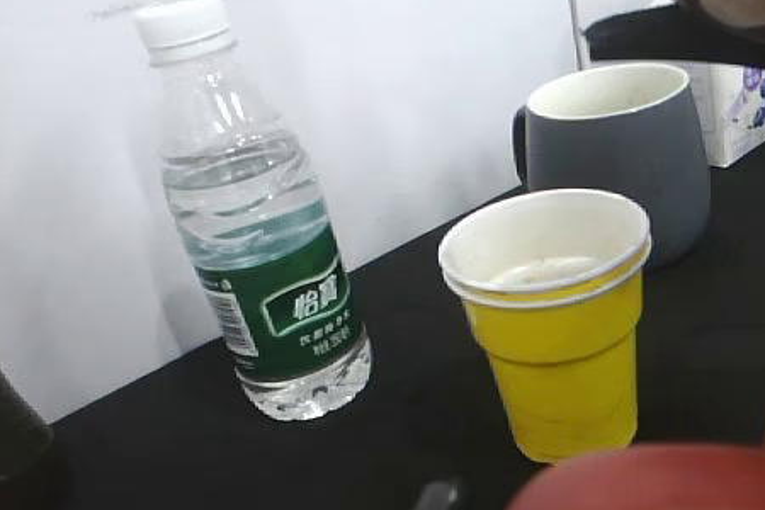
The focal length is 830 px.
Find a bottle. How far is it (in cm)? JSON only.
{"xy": [243, 194], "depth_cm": 32.2}
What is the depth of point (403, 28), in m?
0.478
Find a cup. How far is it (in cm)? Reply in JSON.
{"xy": [541, 267], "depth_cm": 32.0}
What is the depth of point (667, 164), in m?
0.404
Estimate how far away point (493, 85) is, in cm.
52.7
